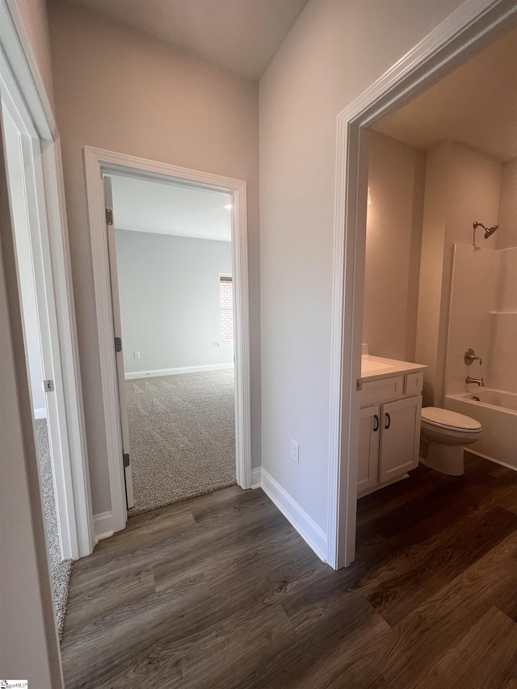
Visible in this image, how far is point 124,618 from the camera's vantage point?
1179mm

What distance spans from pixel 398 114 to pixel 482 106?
1.84 ft

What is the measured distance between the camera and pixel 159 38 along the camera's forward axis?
1.52 meters

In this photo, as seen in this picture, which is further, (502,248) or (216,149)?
(502,248)

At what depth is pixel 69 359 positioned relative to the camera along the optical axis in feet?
4.48

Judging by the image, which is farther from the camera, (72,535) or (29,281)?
(29,281)

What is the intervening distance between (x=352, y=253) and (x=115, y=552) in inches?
79.5

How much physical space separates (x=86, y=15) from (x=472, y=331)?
3.69 m

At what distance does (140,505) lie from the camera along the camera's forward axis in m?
1.86

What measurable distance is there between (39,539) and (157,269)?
5.07 metres

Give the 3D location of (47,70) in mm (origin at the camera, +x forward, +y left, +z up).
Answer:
(1198, 941, 1219)

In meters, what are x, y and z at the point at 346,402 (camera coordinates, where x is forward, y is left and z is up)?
(1.28, -0.42, -0.28)

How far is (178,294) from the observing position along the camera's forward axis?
17.9 ft

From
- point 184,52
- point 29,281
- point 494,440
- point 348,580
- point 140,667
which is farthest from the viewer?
point 29,281

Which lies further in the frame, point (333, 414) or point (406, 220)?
point (406, 220)

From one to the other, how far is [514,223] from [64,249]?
12.7 feet

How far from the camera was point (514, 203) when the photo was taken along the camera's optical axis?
2.68 meters

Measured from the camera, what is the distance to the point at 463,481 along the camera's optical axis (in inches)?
82.8

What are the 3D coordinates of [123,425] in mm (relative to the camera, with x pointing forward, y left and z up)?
(1669, 839, -501)

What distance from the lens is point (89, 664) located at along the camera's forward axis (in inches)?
40.1

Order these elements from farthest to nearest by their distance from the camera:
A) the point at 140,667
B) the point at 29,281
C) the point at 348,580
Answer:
the point at 29,281, the point at 348,580, the point at 140,667

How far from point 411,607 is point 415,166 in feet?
10.4

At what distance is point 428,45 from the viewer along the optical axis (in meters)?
0.84
